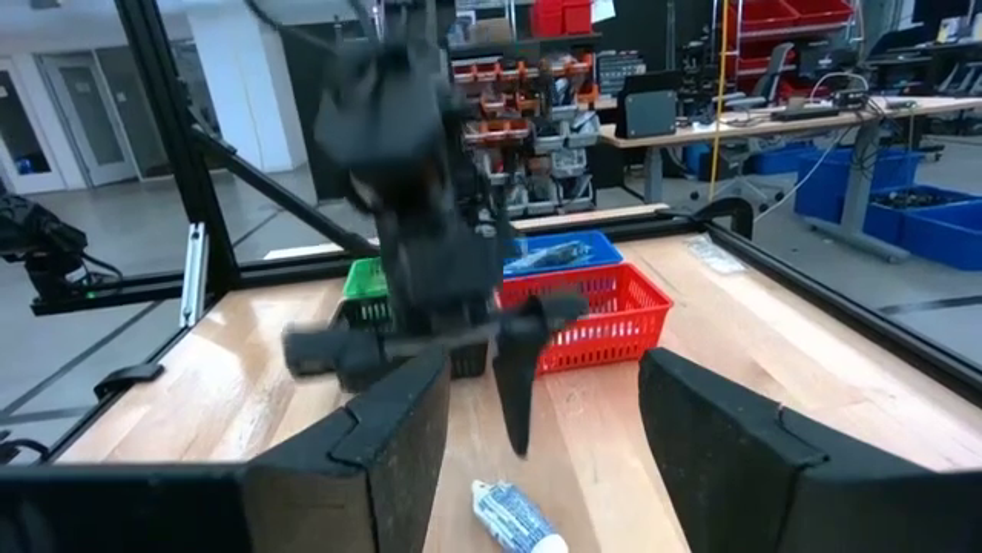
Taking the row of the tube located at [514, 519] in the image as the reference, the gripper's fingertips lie above it.
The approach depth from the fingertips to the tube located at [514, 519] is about 4.9in.
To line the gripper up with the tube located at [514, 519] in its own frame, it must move 6.9in down.
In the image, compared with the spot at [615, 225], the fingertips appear lower.
